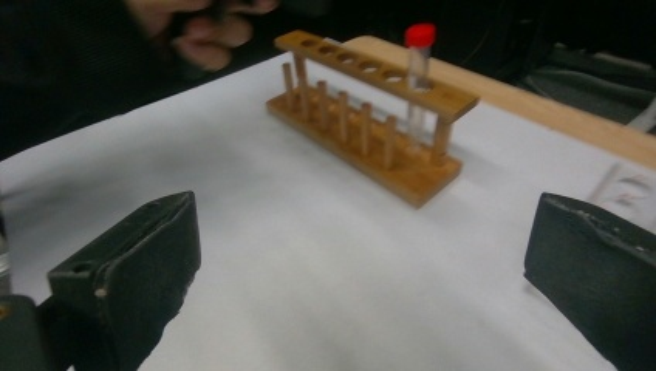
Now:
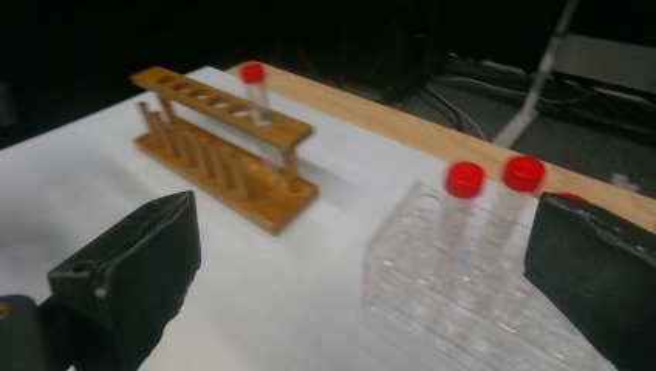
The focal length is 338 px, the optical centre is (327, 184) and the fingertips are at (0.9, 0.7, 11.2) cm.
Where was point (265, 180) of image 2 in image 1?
[406, 151]
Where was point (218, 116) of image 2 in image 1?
[372, 80]
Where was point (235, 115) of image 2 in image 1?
[388, 80]
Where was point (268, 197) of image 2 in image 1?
[411, 168]
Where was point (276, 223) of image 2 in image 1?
[420, 195]
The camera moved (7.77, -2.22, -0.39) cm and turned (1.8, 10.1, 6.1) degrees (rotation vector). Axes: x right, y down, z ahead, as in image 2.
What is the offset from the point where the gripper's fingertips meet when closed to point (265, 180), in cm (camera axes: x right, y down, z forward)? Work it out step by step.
Same point in image 1: (406, 151)
Lens distortion: small
With the camera's turn undone = (406, 151) rotated by (-1.8, -10.1, -6.1) degrees = (342, 158)
Disparity in x = 342 - 265 = 77 px
Pixels from centre = 342 - 327 = 15 px
Depth = (focal length * move right - pixels from centre * move ahead) / disparity = (338 * 7.77 - 15 * (-0.39)) / 77 = (2626.26 - (-5.85)) / 77 = 2632.11 / 77 = 34.2 cm
Right of the camera = (x - centre x) * depth / focal length = (265 - 327) * 34.2 / 338 = -6.3 cm
Down from the camera = (y - centre y) * depth / focal length = (180 - 184) * 34.2 / 338 = -0.4 cm
From the fingertips = (right, down, depth) - fingertips = (-6.3, -0.4, 34.2) - (0.9, 0.7, 11.2) = (-7.2, -1.1, 23.0) cm
Between the fingers? no
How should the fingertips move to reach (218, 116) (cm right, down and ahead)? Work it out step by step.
Same point in image 1: (372, 80)
Lens distortion: small
With the camera's turn undone = (372, 80) rotated by (-1.8, -10.1, -6.1) degrees = (302, 91)
Disparity in x = 302 - 218 = 84 px
Pixels from centre = 302 - 327 = -25 px
Depth = (focal length * move right - pixels from centre * move ahead) / disparity = (338 * 7.77 - (-25) * (-0.39)) / 84 = (2626.26 - 9.75) / 84 = 2616.51 / 84 = 31.1 cm
Right of the camera = (x - centre x) * depth / focal length = (218 - 327) * 31.1 / 338 = -10.0 cm
Down from the camera = (y - centre y) * depth / focal length = (116 - 184) * 31.1 / 338 = -6.3 cm
From the fingertips = (right, down, depth) - fingertips = (-10.0, -6.3, 31.1) - (0.9, 0.7, 11.2) = (-10.9, -7.0, 19.9) cm
Between the fingers? no
